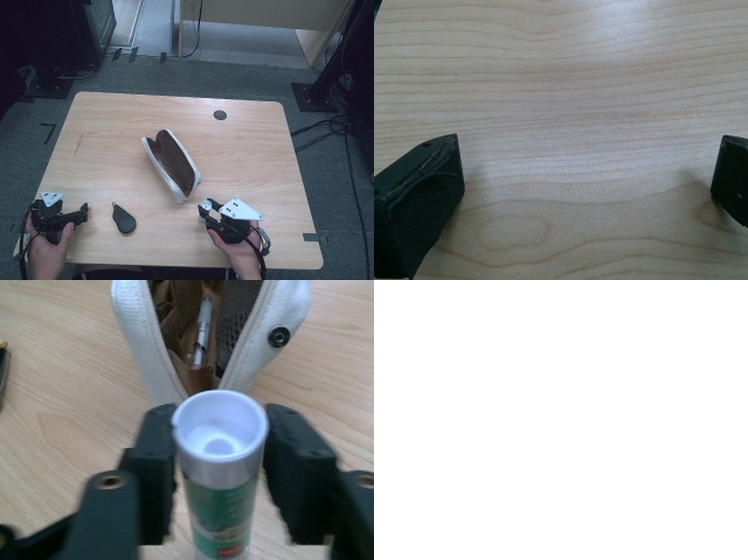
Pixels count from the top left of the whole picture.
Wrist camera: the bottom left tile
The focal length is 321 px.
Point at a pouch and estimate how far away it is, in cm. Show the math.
Location: (137, 328)
Endpoints: (118, 319), (302, 319)
Size in pixels = 302 - 118 = 184 px
Actual size ≈ 8.4 cm
Distance = focal length · actual size / size in pixels = 321 · 8.4 / 184 = 14.7 cm
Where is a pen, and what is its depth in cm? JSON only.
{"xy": [202, 329], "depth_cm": 27.1}
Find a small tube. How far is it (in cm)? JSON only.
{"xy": [221, 484], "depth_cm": 8.3}
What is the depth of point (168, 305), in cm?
19.7
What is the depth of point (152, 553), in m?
0.157
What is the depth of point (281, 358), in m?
0.253
